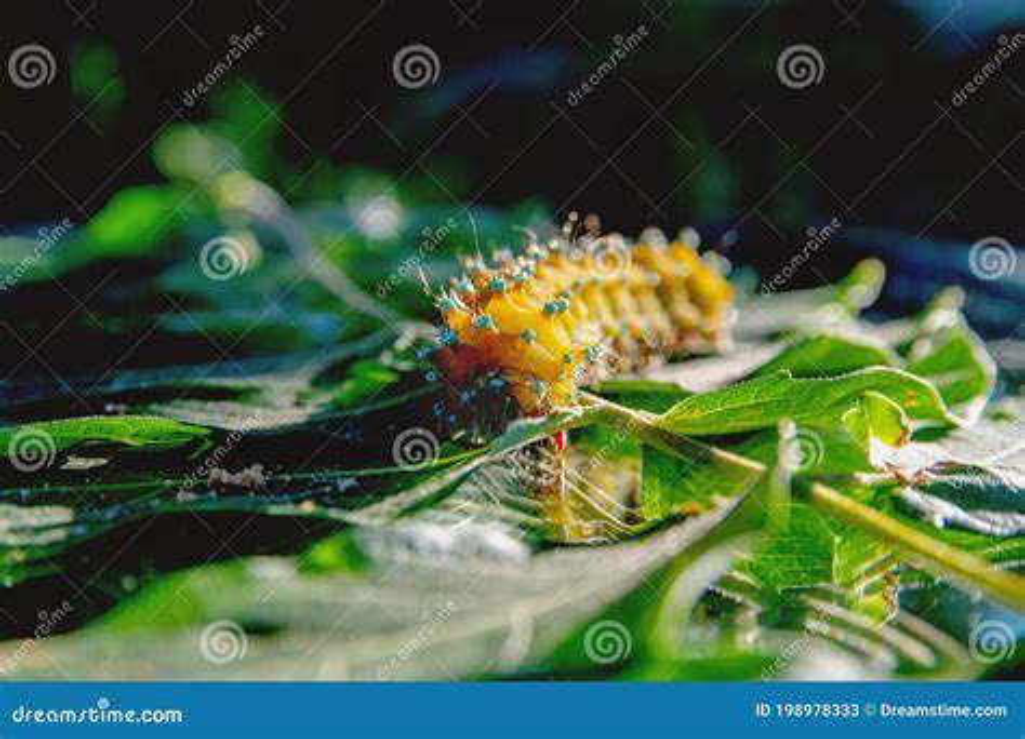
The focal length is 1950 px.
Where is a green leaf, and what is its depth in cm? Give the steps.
Location: (801, 400)
Opposite edges: (662, 415), (935, 390)
Size in the image = √((935 - 662)² + (415 - 390)²) = 274 px
Physical size ≈ 2.8 cm
Distance from the camera = focal length · physical size / size in the image = 1950 · 2.8 / 274 = 19.9 cm
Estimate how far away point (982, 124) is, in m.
0.290
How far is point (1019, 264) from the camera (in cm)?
28.9
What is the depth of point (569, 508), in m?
0.202
